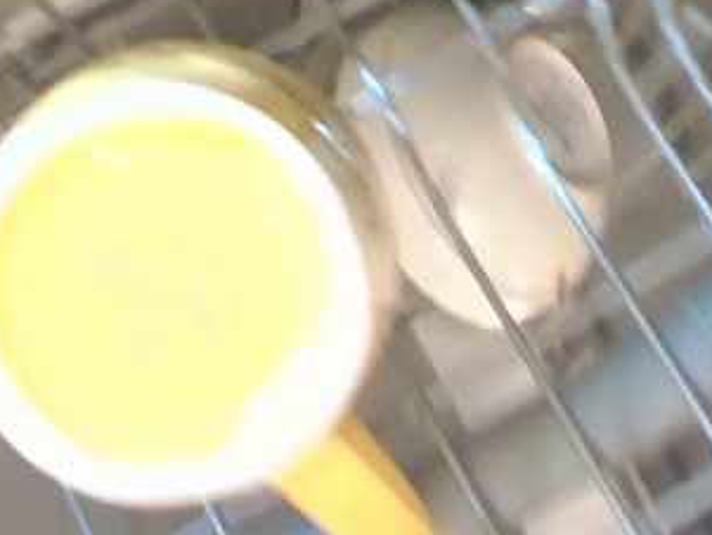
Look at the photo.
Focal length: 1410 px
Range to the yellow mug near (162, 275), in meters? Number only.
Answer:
0.282
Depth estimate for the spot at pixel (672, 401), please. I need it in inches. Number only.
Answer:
15.3
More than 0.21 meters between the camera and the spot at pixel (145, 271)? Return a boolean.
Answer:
True
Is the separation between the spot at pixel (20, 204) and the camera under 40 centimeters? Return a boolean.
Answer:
True
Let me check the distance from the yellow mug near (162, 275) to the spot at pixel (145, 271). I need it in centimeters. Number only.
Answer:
0.3
